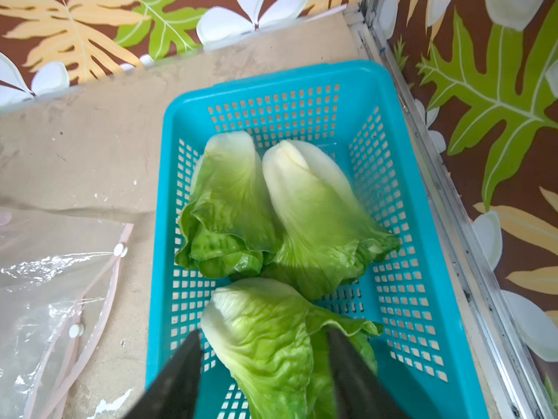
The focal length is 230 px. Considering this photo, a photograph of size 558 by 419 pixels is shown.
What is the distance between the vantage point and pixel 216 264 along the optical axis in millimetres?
229

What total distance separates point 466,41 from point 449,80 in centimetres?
4.8

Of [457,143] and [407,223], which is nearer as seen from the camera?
[407,223]

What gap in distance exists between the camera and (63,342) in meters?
0.312

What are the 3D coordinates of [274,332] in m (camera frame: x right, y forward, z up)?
(-0.003, 0.174, -0.085)

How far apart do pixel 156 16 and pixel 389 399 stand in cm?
56.5

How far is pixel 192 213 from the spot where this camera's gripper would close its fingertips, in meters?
0.135

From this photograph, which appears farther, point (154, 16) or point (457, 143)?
point (154, 16)

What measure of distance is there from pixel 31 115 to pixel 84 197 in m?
0.243

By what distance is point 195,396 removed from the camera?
84 millimetres

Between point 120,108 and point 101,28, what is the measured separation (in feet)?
0.432

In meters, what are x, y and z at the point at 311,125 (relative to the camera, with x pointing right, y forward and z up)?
(0.044, 0.332, 0.109)

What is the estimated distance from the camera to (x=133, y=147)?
0.396m

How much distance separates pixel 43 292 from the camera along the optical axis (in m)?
0.335

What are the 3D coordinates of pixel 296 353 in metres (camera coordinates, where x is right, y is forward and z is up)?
(0.012, 0.163, -0.093)

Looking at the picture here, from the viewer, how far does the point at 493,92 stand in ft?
0.927

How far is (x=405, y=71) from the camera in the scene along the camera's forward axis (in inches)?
17.26

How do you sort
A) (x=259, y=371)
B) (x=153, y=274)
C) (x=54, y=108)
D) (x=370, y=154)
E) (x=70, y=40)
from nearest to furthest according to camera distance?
1. (x=259, y=371)
2. (x=153, y=274)
3. (x=370, y=154)
4. (x=70, y=40)
5. (x=54, y=108)

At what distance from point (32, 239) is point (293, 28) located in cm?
56.7

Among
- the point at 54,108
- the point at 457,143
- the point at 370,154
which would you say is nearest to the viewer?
the point at 370,154

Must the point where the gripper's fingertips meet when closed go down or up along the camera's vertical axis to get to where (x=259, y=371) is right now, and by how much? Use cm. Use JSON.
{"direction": "down", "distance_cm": 5.9}

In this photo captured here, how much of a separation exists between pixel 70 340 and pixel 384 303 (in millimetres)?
423

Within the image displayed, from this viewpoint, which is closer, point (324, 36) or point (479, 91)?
point (479, 91)

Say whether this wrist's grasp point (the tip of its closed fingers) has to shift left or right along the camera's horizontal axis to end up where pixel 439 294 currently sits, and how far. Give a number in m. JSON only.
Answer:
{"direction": "right", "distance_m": 0.136}

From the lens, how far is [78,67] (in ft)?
1.482

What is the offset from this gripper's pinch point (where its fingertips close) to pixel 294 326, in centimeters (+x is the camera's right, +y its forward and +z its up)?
(1.7, 8.0, -3.0)

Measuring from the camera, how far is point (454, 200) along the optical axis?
37.8 centimetres
